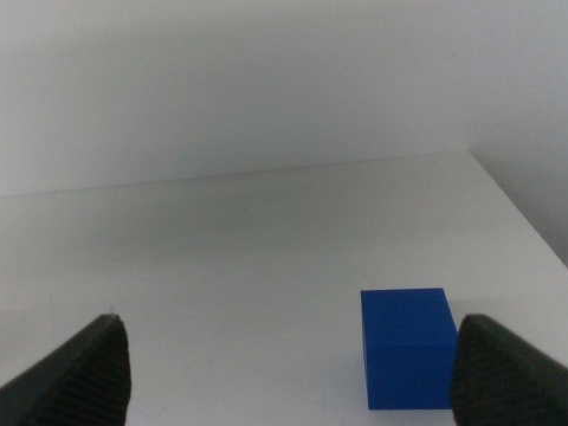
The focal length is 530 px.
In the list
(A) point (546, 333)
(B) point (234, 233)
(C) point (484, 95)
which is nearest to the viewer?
(A) point (546, 333)

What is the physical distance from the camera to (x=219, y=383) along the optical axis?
0.351 meters

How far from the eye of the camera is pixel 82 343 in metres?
0.097

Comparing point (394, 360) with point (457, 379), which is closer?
point (457, 379)

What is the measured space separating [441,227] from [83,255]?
1.121 ft

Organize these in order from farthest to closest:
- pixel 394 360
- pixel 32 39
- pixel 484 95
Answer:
pixel 484 95 → pixel 32 39 → pixel 394 360

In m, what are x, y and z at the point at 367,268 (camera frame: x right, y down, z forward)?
(0.070, 0.047, 0.457)

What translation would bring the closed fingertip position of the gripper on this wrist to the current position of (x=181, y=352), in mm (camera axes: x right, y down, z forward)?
(-75, 68, 261)

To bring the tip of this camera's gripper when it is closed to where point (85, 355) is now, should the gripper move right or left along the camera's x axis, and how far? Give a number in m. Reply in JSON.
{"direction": "left", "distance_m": 0.037}

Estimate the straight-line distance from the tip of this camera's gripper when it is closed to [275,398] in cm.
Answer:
23.7

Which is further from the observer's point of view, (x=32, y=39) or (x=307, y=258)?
(x=32, y=39)

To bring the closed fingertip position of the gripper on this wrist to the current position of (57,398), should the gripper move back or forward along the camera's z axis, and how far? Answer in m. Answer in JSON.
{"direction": "back", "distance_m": 0.037}

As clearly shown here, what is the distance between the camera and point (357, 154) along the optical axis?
0.659 meters

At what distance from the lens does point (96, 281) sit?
468 mm

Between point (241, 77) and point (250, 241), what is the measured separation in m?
0.209

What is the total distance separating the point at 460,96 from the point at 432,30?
0.085m

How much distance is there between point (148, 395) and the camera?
0.346 metres

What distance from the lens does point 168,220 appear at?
56.1 cm

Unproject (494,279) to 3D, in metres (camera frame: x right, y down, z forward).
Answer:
(0.165, 0.053, 0.430)

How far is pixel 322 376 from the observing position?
352 mm

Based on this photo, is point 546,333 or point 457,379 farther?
point 546,333

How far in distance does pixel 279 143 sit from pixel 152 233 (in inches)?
7.87

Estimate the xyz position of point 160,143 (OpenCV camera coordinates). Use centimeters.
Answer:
(-15.0, -8.4, 64.4)

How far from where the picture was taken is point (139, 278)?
18.38 inches

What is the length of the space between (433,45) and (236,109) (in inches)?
9.12

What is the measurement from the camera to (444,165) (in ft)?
2.060

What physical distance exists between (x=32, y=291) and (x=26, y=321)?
0.142ft
